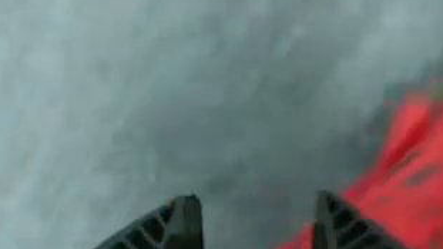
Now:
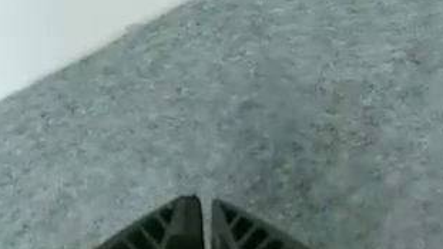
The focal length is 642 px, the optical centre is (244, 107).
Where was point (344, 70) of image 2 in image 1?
out of view
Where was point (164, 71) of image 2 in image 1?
out of view
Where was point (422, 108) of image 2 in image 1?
out of view
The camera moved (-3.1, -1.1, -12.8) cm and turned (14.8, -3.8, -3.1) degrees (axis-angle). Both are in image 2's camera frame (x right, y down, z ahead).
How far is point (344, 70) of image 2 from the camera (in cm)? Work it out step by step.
In image 1: out of view, so can't triangulate
Depth ≈ 39.2 cm
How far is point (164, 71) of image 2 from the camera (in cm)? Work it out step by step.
In image 1: out of view, so can't triangulate
Depth ≈ 40.8 cm
